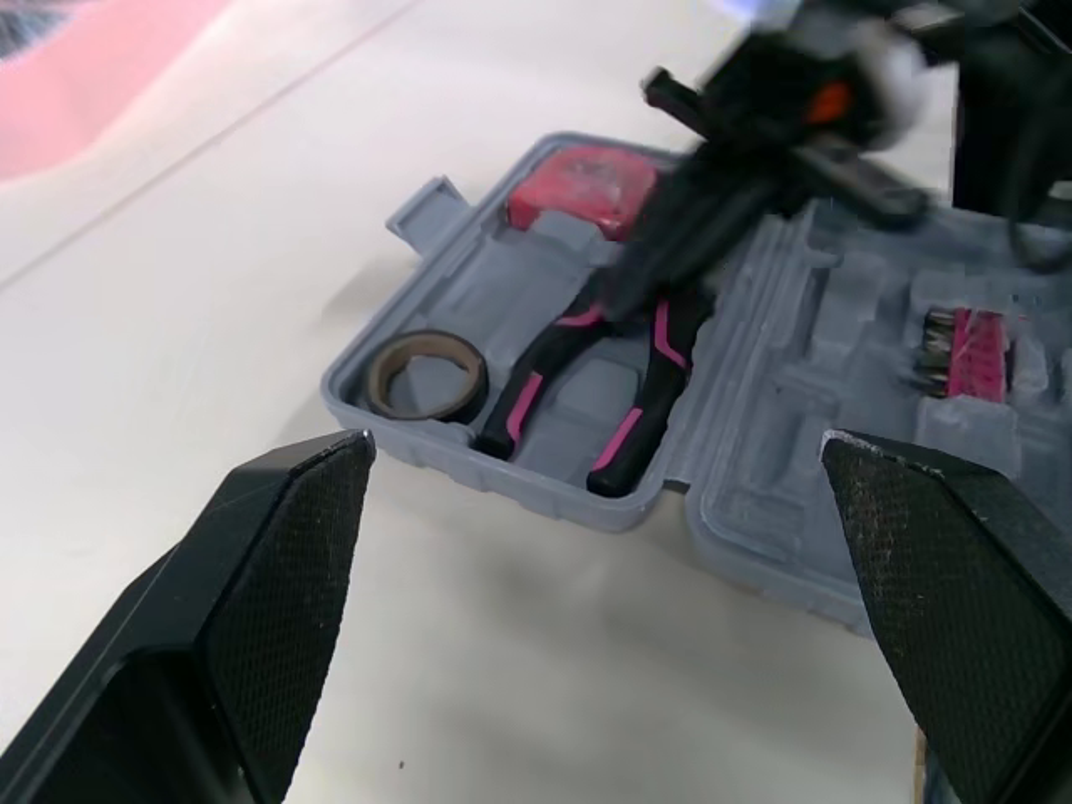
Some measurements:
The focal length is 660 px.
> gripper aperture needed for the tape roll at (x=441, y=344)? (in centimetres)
about 4.5 cm
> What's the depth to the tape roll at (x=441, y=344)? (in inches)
about 9.8 in
